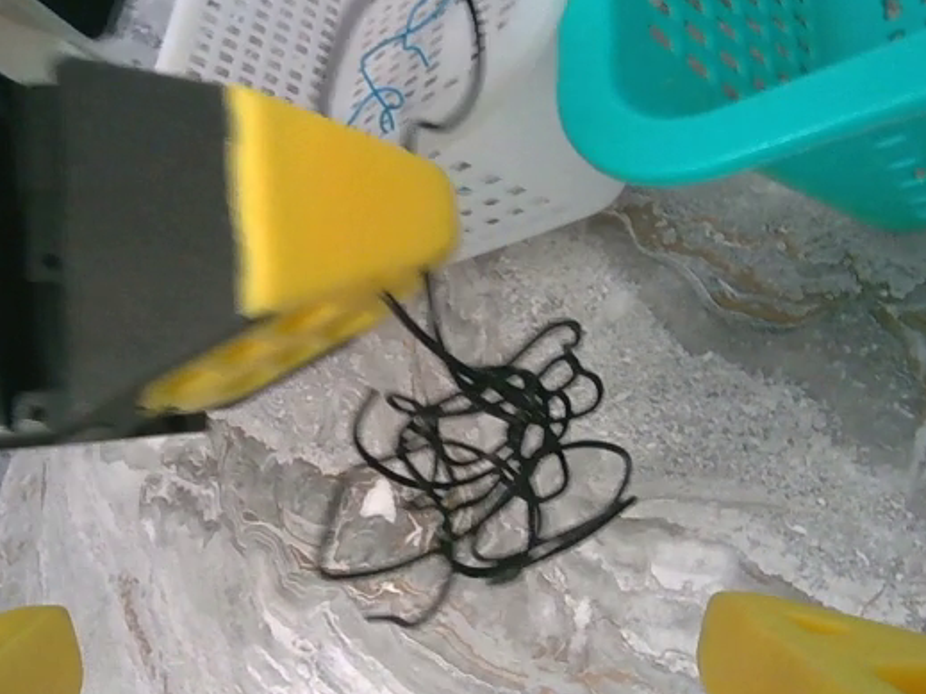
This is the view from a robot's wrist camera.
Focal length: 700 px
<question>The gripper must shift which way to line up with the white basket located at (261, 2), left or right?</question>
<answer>Left.</answer>
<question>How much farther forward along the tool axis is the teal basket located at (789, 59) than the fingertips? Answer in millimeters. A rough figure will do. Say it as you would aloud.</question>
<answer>One hundred forty-four millimetres.</answer>
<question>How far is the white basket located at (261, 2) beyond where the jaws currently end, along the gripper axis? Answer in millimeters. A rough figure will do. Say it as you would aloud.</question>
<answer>Four hundred two millimetres.</answer>
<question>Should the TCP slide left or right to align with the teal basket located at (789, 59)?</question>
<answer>Right.</answer>
